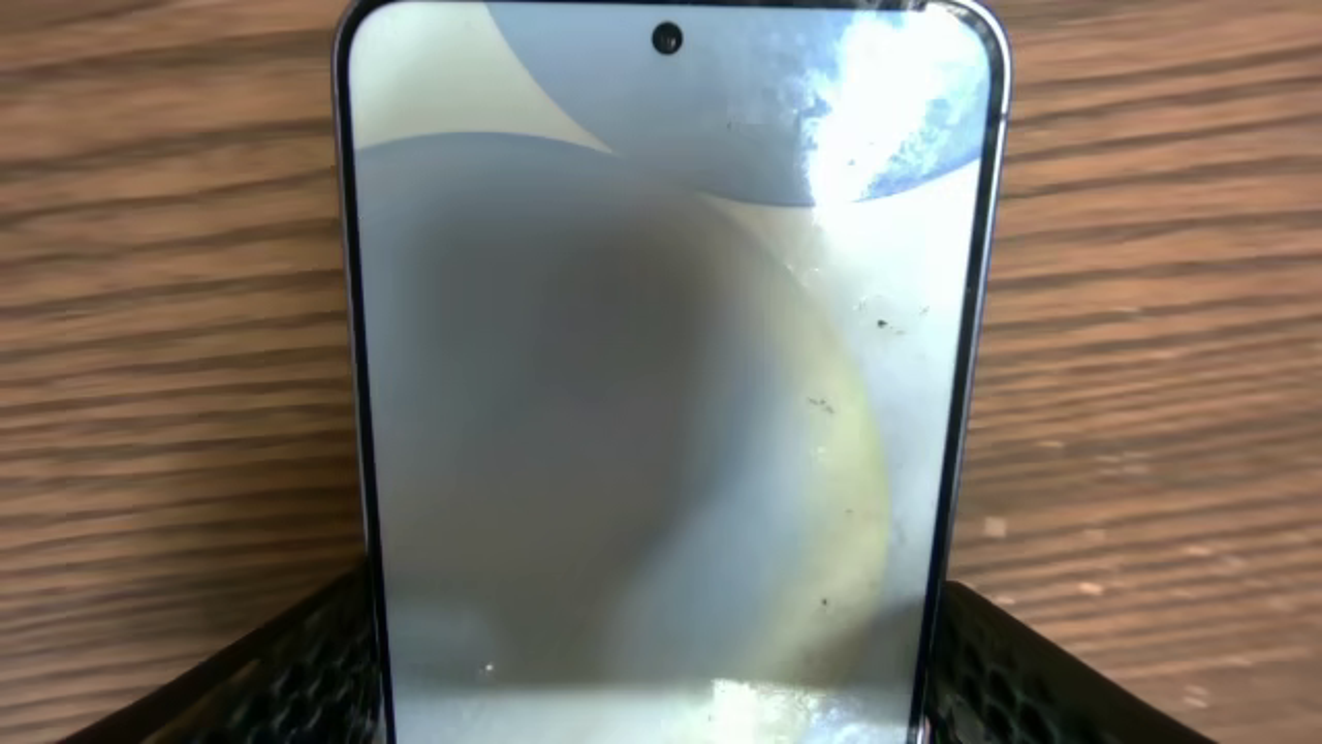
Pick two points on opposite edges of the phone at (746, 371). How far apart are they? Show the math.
Actual size ≈ 7.6 cm
Endpoints: (356, 371), (971, 371)
Apparent size = 971 - 356 = 615 px
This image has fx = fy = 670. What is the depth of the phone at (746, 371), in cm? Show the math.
Depth = focal length * actual size / apparent size = 670 * 7.6 / 615 = 8.3 cm
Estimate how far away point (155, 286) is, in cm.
8.7
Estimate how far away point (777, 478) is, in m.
0.086
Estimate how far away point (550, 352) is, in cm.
8.3
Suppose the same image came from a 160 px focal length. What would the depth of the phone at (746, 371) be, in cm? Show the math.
Depth = focal length * actual size / apparent size = 160 * 7.6 / 615 = 2.0 cm
